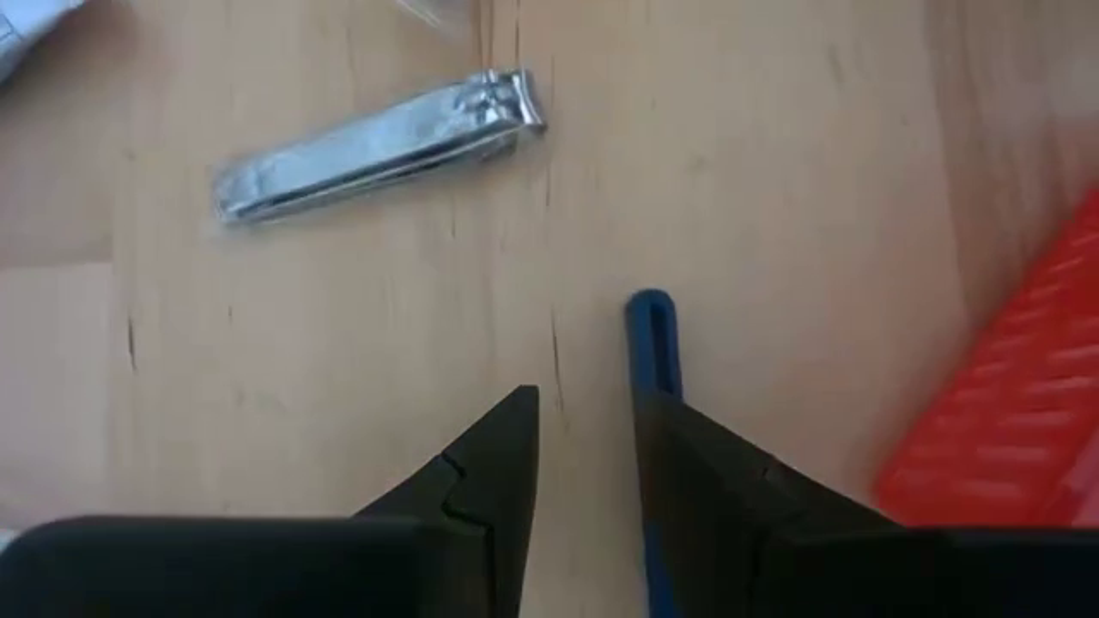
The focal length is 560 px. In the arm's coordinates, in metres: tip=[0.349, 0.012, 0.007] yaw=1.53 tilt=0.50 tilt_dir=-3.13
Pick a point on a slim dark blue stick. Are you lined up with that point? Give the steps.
Slim dark blue stick: at (653, 335)
Going straight down, the gripper lands at: (594, 406)
Offset right in the picture ≈ 0.013 m
Offset up in the picture ≈ 0.016 m
Picture right, in the arm's axes = (cos(yaw), sin(yaw)) = (cos(1.53), sin(1.53)) = (0.041, 0.999)
Picture up, in the arm's axes = (-sin(yaw), cos(yaw)) = (-0.999, 0.041)
Move = offset right × picture right + offset up × picture up = 0.013 × (0.041, 0.999) + 0.016 × (-0.999, 0.041) = (-0.015, 0.014) m
Target = tip + move = (0.349, 0.012) + (-0.015, 0.014) = (0.334, 0.026) m
Distance to move = √((-0.015)² + 0.014²) = 0.021 m
Lined up (within 0.02 m)? 0.021 ≥ 0.02, so no
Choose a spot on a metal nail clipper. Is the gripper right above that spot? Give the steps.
Metal nail clipper: at (380, 146)
Going straight down, the gripper lands at: (594, 406)
Offset right in the picture ≈ -0.047 m
Offset up in the picture ≈ 0.058 m
Picture right, in the arm's axes = (cos(yaw), sin(yaw)) = (cos(1.53), sin(1.53)) = (0.041, 0.999)
Picture up, in the arm's axes = (-sin(yaw), cos(yaw)) = (-0.999, 0.041)
Move = offset right × picture right + offset up × picture up = -0.047 × (0.041, 0.999) + 0.058 × (-0.999, 0.041) = (-0.060, -0.045) m
Target = tip + move = (0.349, 0.012) + (-0.060, -0.045) = (0.289, -0.033) m
Distance to move = √((-0.060)² + (-0.045)²) = 0.075 m
Lined up (within 0.02 m)? 0.075 ≥ 0.02, so no
